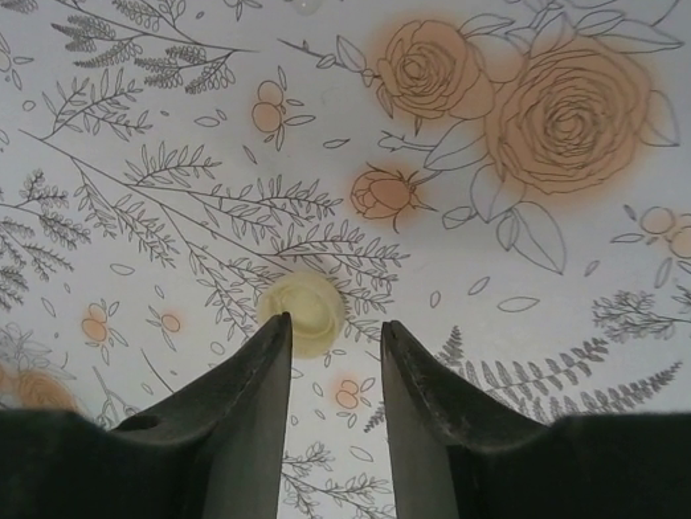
| camera depth of the pale yellowish cap @ [302, 313] | 18.8 cm |
| point [375, 16] depth (from camera) | 14.7 cm |
| depth margin point [148, 0] over point [515, 64] | 2.3 cm |
| camera depth of point [686, 178] | 14.0 cm |
| camera depth of point [98, 363] | 23.8 cm |
| range to point [230, 302] | 20.1 cm |
| range point [98, 363] to the pale yellowish cap @ [302, 313] | 11.4 cm |
| point [577, 49] camera range | 13.6 cm |
